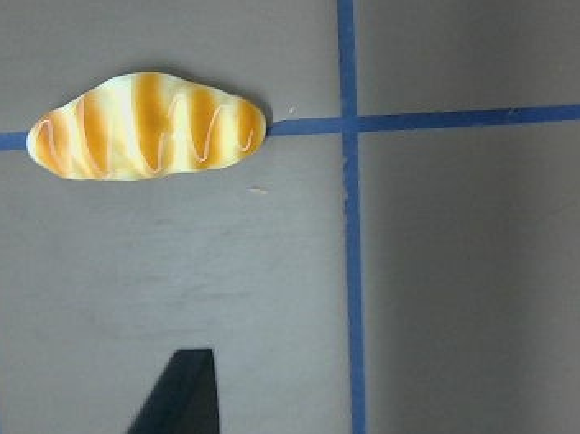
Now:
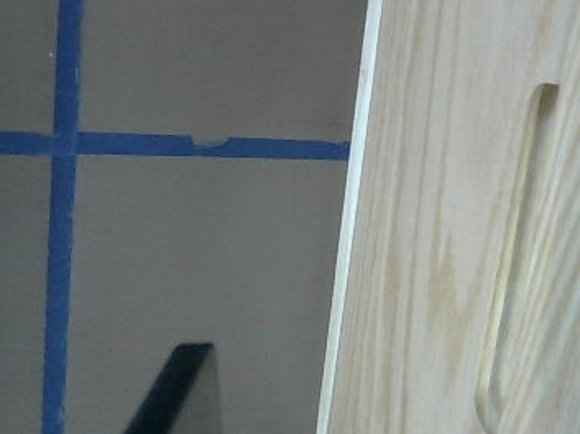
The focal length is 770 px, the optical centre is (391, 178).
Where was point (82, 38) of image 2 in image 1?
out of view
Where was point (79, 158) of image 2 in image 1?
out of view
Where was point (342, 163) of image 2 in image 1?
out of view
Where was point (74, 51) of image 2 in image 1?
out of view
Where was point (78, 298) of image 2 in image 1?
out of view
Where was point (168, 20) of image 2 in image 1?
out of view
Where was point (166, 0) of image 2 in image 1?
out of view
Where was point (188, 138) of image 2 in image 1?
out of view
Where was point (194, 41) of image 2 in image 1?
out of view
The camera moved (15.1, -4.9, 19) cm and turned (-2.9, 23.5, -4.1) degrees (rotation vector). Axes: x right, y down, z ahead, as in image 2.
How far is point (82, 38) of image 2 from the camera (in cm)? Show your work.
In image 1: out of view, so can't triangulate
Estimated depth ≈ 32.7 cm
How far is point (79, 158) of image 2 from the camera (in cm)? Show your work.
In image 1: out of view, so can't triangulate
Estimated depth ≈ 33.9 cm
